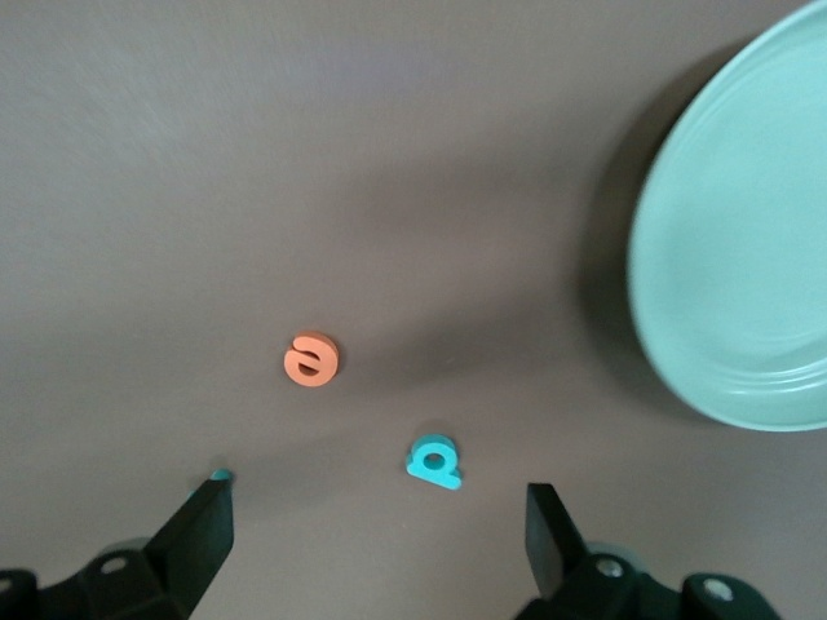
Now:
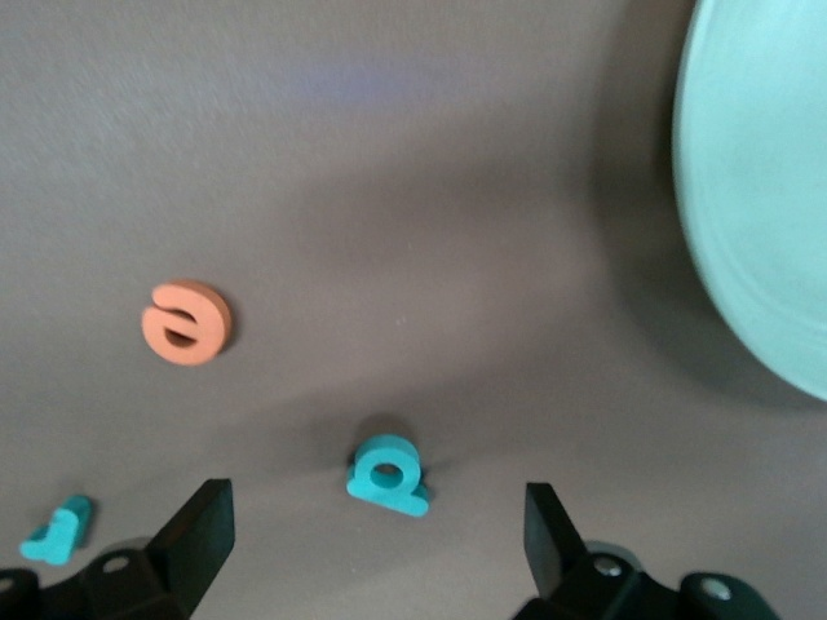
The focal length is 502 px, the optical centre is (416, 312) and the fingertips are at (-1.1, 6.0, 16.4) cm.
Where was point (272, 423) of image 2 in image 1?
[361, 424]
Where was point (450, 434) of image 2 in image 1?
[477, 433]
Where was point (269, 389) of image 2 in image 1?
[361, 402]
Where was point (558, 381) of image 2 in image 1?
[551, 400]
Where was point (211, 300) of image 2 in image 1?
[328, 345]
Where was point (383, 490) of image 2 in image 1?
[431, 471]
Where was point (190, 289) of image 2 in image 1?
[316, 338]
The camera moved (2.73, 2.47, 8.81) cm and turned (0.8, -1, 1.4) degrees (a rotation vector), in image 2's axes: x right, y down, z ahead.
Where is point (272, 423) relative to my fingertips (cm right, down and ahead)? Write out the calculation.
In image 1: (361, 424)
Lens distortion: small
With the camera's turn undone = (361, 424) rotated by (-0.8, 1, -1.4) degrees = (373, 432)
Shift in x = 373 − 272 = 101 px
Pixels from centre = 373 − 416 = -43 px
Depth = (focal length × move right − pixels from centre × move ahead) ÷ shift = (502 × 2.73 − (-43) × 8.81) ÷ 101 = (1370.46 − (-378.83)) ÷ 101 = 1749.29 ÷ 101 = 17.3 cm
Right of the camera = (x − centre x) × depth ÷ focal length = (272 − 416) × 17.3 ÷ 502 = -5.0 cm
Down from the camera = (y − centre y) × depth ÷ focal length = (423 − 312) × 17.3 ÷ 502 = 3.8 cm
From the fingertips = (right, down, depth) − fingertips = (-5.0, 3.8, 17.3) − (-1.1, 6.0, 16.4) = (-3.9, -2.2, 0.9) cm
Between the fingers? no
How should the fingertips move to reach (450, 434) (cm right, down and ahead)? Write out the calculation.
In image 1: (477, 433)
Lens distortion: small
With the camera's turn undone = (477, 433) rotated by (-0.8, 1, -1.4) degrees = (489, 439)
Shift in x = 489 − 450 = 39 px
Pixels from centre = 489 − 416 = 73 px
Depth = (focal length × move right − pixels from centre × move ahead) ÷ shift = (502 × 2.73 − 73 × 8.81) ÷ 39 = (1370.46 − 643.13) ÷ 39 = 727.33 ÷ 39 = 18.6 cm
Right of the camera = (x − centre x) × depth ÷ focal length = (450 − 416) × 18.6 ÷ 502 = 1.3 cm
Down from the camera = (y − centre y) × depth ÷ focal length = (434 − 312) × 18.6 ÷ 502 = 4.5 cm
From the fingertips = (right, down, depth) − fingertips = (1.3, 4.5, 18.6) − (-1.1, 6.0, 16.4) = (2.4, -1.5, 2.2) cm
Between the fingers? no
